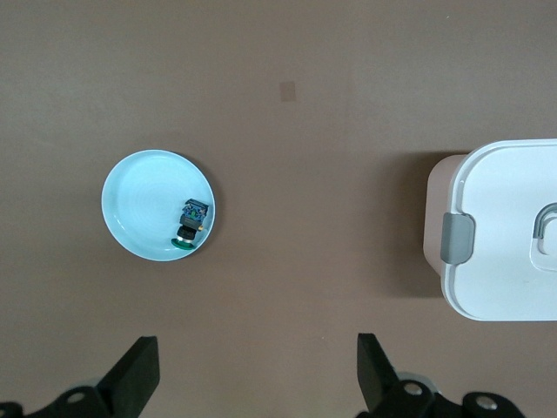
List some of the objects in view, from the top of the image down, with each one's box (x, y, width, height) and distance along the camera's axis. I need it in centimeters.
- white plastic storage box: [424, 139, 133, 181]; 41.4 cm
- light blue plate: [102, 150, 113, 111]; 55.8 cm
- small toy figure: [171, 199, 38, 51]; 53.9 cm

